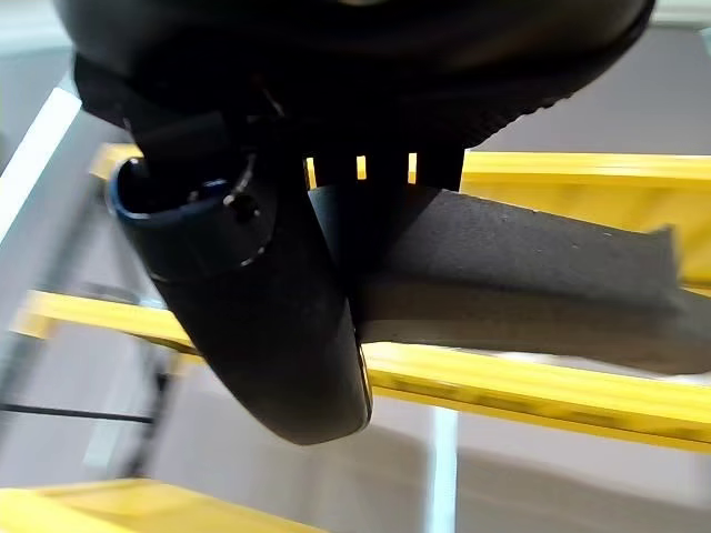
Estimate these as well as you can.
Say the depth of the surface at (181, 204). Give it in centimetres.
6.1 cm.

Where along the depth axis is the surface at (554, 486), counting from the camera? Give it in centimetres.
30.7 cm.

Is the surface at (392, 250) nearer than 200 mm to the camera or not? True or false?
True.

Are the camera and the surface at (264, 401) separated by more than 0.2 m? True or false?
False.

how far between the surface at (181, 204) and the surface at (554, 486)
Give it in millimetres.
387 mm.

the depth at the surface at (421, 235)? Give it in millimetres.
85 mm.

